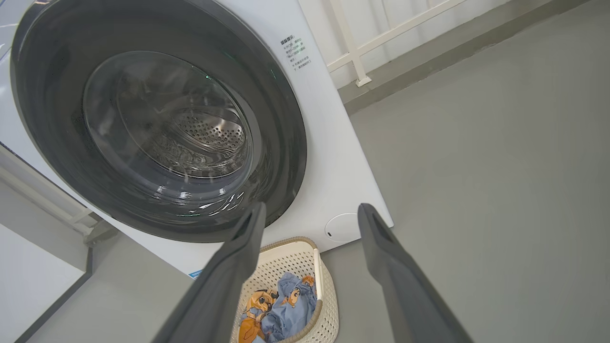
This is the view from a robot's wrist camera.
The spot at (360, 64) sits 113.1cm from the camera.
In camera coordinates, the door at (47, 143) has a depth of 37.6cm.
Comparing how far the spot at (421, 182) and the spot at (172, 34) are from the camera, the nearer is the spot at (172, 34).
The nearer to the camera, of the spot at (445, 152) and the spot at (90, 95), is the spot at (90, 95).
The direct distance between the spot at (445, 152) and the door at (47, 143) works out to 90.0cm.
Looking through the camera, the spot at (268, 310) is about 54.1cm away.
